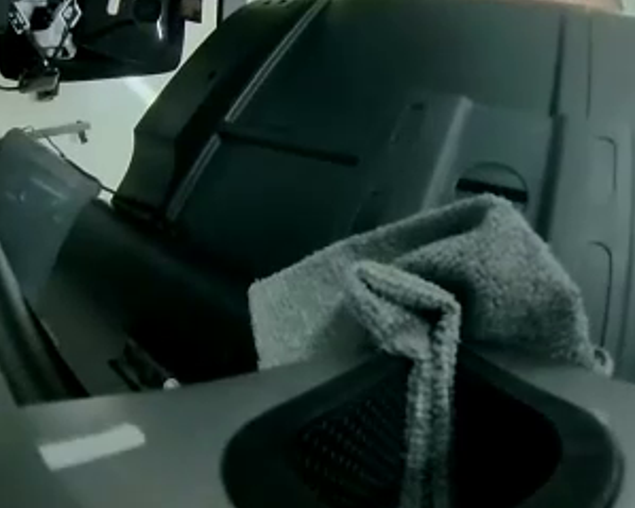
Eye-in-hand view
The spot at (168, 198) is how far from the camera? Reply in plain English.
Along the camera's viewing axis, the spot at (168, 198) is 324 mm out.
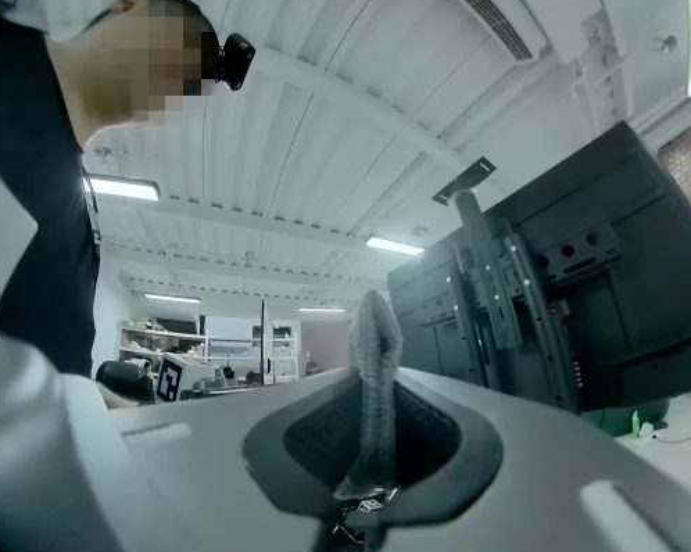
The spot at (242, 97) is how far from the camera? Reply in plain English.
Along the camera's viewing axis, the spot at (242, 97) is 1178 mm out.
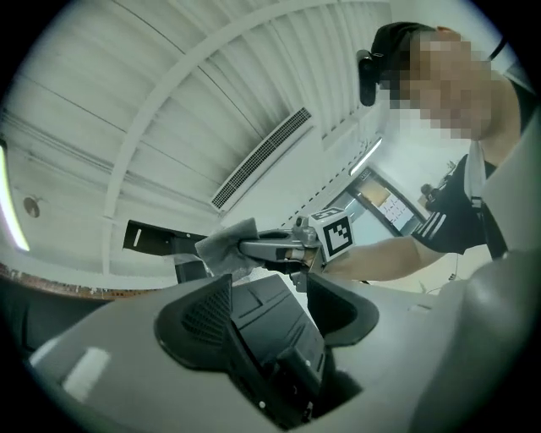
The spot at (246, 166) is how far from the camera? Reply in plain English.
Along the camera's viewing axis, the spot at (246, 166) is 1224 mm out.
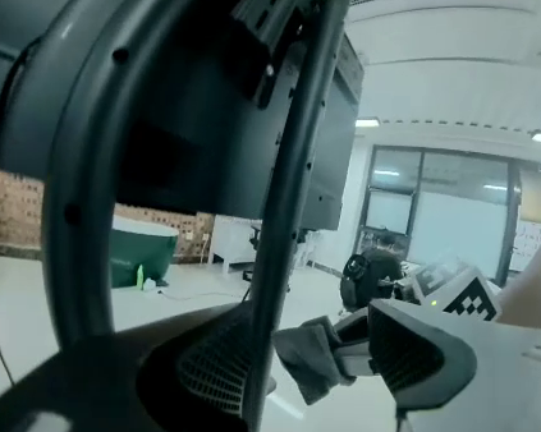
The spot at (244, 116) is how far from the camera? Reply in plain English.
Along the camera's viewing axis, the spot at (244, 116) is 276 mm out.
